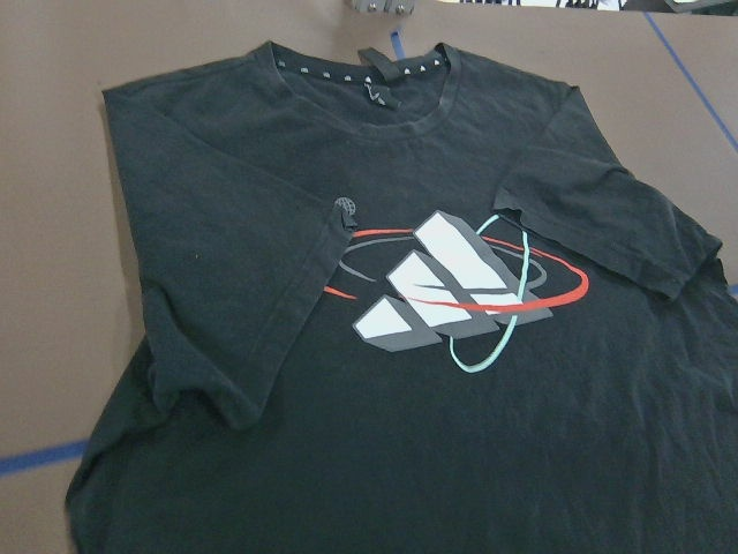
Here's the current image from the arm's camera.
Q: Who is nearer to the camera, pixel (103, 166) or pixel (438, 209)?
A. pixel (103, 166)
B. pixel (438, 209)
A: A.
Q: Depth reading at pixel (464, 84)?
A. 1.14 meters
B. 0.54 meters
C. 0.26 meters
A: B.
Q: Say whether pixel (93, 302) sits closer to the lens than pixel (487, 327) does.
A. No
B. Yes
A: B.
